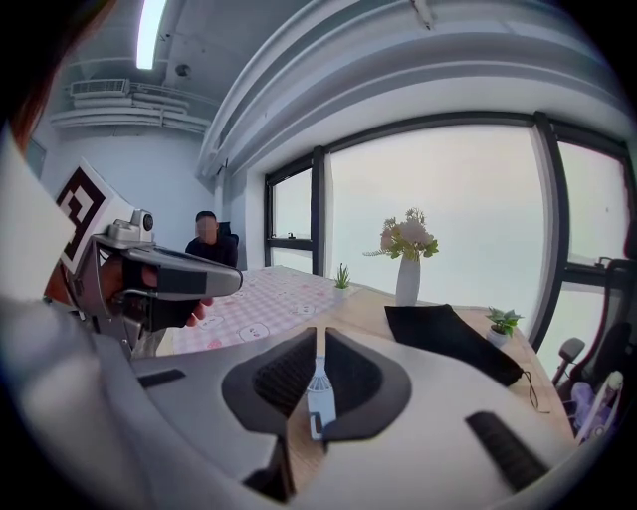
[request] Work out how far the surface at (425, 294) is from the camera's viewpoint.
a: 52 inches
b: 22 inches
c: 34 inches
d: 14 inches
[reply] c
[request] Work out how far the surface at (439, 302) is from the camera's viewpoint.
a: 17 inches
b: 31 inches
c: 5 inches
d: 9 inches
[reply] b
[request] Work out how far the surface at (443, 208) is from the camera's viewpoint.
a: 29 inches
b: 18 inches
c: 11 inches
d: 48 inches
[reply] a
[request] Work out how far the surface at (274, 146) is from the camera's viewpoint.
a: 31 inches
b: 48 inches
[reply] b
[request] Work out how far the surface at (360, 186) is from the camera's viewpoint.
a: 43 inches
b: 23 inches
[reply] a
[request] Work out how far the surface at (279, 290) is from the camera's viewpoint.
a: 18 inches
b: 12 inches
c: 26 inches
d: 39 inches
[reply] c
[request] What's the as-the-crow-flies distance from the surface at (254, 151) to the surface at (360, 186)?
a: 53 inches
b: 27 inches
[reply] a
